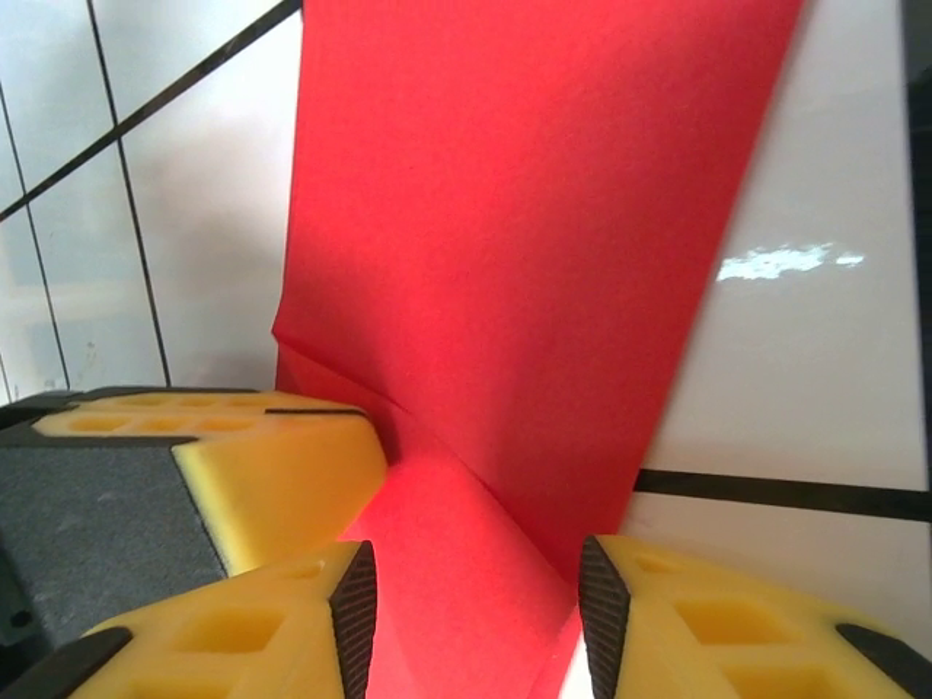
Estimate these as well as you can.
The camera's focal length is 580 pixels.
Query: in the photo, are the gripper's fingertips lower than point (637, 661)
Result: no
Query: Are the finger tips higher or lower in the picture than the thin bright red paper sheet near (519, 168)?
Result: lower
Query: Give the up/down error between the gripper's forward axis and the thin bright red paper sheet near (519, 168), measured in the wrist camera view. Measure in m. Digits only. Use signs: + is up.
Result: 0.058
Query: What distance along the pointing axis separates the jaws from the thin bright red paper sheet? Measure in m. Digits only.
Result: 0.032
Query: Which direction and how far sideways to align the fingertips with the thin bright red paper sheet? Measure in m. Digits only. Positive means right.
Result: 0.007
